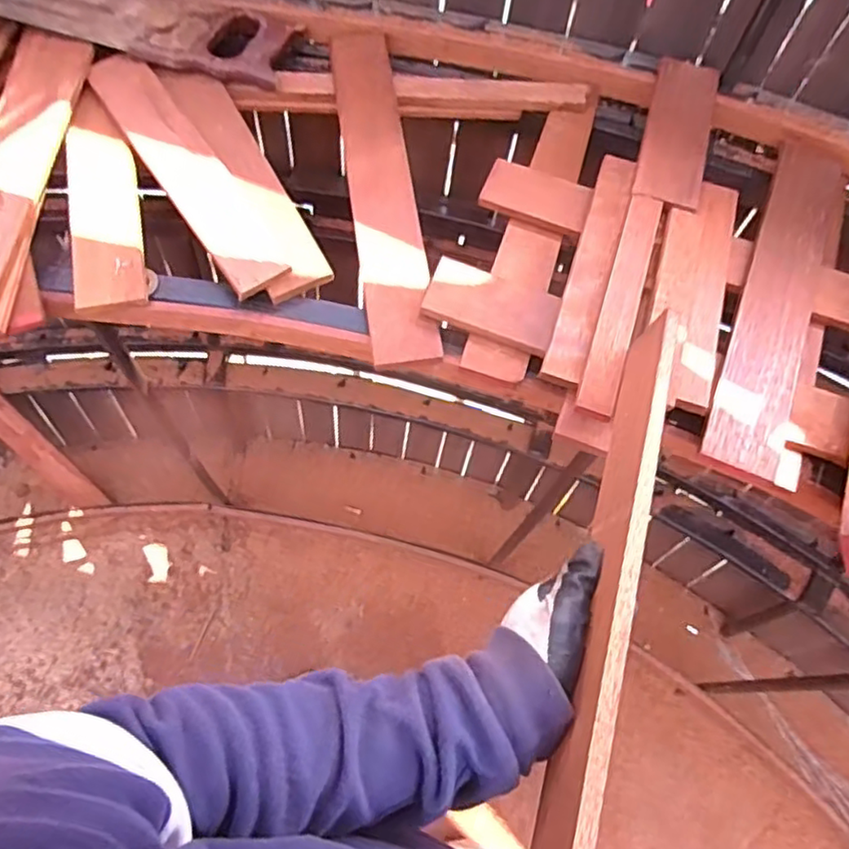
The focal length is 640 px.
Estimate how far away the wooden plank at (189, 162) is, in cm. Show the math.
Edges: (107, 58), (268, 284)
Physical span ≈ 28.0 cm
Span in the image = √((268 - 107)² + (284 - 58)²) = 277 px
Depth = focal length × physical span / span in the image = 640 × 28.0 / 277 = 64.7 cm
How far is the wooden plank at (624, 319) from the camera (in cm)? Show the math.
Edges: (649, 197), (593, 413)
Physical span ≈ 20.1 cm
Span in the image = √((649 - 593)² + (413 - 197)²) = 223 px
Depth = focal length × physical span / span in the image = 640 × 20.1 / 223 = 57.7 cm
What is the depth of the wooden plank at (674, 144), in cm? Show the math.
Edges: (689, 63), (663, 204)
Physical span ≈ 15.0 cm
Span in the image = √((689 - 663)² + (204 - 63)²) = 143 px
Depth = focal length × physical span / span in the image = 640 × 15.0 / 143 = 67.1 cm
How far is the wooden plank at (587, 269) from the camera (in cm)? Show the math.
Edges: (622, 159), (559, 380)
Physical span ≈ 21.6 cm
Span in the image = √((622 - 559)² + (380 - 159)²) = 230 px
Depth = focal length × physical span / span in the image = 640 × 21.6 / 230 = 60.1 cm
